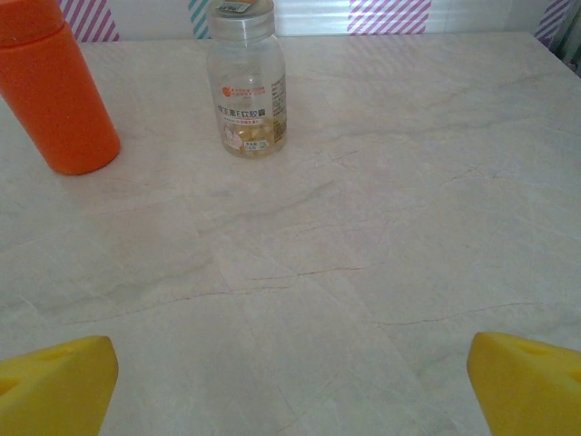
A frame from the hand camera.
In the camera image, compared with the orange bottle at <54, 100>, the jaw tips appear lower.
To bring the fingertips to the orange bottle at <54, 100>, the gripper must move 14 cm to the left, 4 cm up and 15 cm forward.
